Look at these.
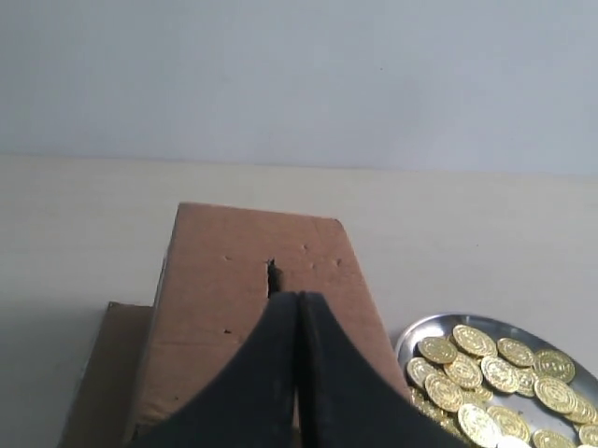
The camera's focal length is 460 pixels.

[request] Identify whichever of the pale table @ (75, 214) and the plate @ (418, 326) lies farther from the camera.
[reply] The pale table.
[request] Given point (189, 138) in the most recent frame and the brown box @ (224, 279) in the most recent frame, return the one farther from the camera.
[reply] Point (189, 138) in the most recent frame.
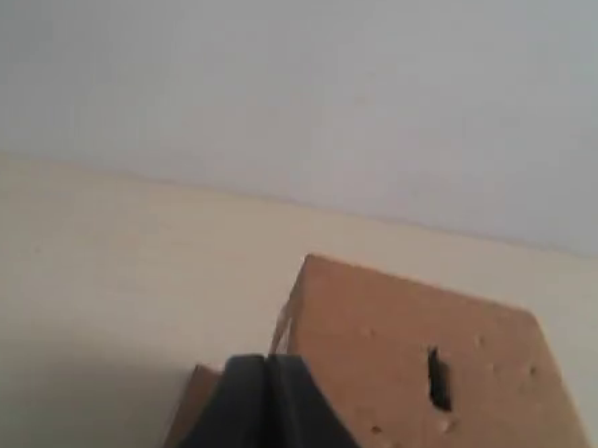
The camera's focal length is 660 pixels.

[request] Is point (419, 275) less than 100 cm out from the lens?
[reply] Yes.
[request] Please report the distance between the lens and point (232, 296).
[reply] 51.5 cm.
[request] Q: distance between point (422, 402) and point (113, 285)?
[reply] 28.5 cm.
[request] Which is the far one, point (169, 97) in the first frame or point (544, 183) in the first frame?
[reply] Point (544, 183) in the first frame.
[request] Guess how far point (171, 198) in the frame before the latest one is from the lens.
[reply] 57.0 cm.
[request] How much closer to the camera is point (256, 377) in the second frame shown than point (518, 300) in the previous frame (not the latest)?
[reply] 40.7 cm.
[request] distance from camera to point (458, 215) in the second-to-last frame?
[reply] 67.5 cm.
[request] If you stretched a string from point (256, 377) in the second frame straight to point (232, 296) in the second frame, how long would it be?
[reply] 41.5 cm.
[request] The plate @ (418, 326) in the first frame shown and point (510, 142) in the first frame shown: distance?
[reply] 51.9 cm.
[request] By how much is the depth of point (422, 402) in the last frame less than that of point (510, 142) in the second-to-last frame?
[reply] 53.0 cm.
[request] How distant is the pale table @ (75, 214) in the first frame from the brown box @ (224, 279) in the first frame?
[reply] 29.6 cm.
